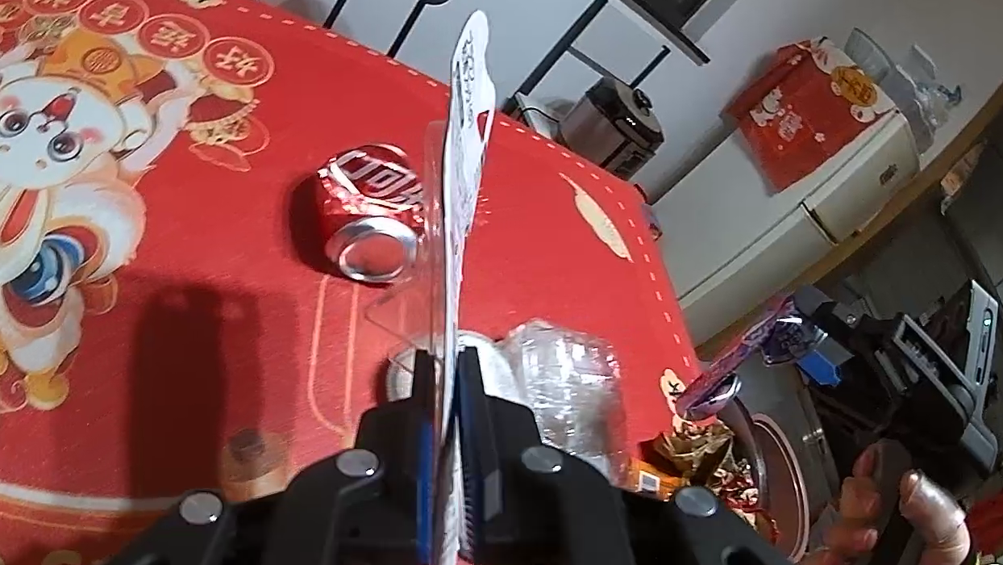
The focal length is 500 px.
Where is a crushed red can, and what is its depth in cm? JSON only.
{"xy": [368, 190], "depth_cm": 36.9}
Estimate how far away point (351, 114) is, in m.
0.474
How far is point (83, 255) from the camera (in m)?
0.244
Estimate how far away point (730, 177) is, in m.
1.651
